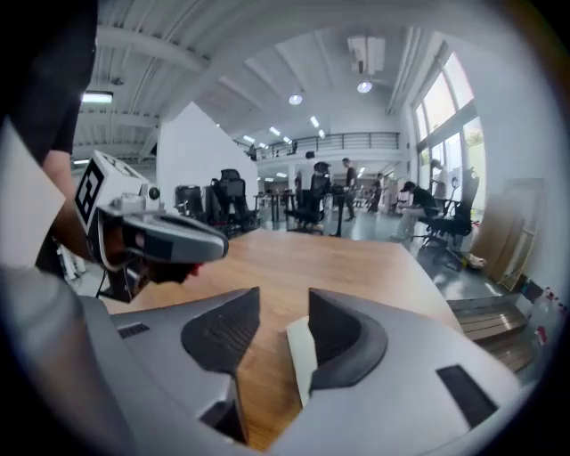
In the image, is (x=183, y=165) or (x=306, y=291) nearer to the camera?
(x=306, y=291)

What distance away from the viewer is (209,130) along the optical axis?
10.453 ft

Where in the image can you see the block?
(301, 354)

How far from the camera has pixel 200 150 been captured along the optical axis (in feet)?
9.914

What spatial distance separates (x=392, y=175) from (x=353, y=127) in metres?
2.729

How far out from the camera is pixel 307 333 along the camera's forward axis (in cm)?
21.3

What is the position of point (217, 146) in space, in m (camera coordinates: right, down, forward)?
(-2.103, -2.475, 3.570)

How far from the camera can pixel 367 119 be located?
429.5 centimetres

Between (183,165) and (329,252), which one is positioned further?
(183,165)

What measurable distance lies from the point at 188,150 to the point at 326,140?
5496 millimetres

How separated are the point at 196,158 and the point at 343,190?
3580 millimetres

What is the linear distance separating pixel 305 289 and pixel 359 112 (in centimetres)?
706.8

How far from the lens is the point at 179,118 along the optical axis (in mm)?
2179

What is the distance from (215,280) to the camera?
40.2cm

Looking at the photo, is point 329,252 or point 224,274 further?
point 329,252

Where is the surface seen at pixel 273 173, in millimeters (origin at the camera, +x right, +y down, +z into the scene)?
(-570, -2619, 6397)

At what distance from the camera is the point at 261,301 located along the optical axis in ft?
1.068

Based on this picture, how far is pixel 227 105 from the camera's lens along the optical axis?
195.12 inches
